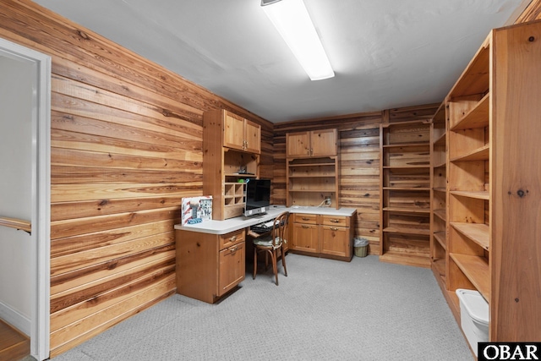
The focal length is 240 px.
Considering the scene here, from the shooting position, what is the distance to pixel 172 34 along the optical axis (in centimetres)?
198

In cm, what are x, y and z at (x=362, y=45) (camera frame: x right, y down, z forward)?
(84, -123, 216)

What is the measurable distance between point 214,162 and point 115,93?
49.4 inches

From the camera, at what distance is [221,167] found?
2992 mm

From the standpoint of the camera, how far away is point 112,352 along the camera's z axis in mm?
1802

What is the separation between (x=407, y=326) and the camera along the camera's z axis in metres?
2.12

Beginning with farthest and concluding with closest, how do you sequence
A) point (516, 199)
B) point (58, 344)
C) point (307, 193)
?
1. point (307, 193)
2. point (58, 344)
3. point (516, 199)

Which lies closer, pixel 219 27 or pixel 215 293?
pixel 219 27

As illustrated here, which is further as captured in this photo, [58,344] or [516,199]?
[58,344]

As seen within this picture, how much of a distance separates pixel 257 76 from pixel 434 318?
10.3ft

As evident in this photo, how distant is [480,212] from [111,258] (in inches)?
140

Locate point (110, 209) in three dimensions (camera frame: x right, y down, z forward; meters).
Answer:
(-1.41, 0.25, 2.10)

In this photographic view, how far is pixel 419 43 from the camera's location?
2.13 m

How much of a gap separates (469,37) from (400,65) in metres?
0.60

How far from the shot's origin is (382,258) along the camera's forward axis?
3.82 metres

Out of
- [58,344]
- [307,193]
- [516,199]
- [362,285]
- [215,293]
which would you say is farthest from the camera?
[307,193]

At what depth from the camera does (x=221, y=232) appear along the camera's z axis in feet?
8.11

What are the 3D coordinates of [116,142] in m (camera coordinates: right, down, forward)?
(-1.40, -0.34, 2.15)

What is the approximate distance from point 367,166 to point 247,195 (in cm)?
233

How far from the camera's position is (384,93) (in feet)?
11.0

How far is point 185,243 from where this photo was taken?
2.65 m

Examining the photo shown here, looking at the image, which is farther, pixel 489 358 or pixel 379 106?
pixel 379 106

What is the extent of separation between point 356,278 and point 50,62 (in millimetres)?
3794
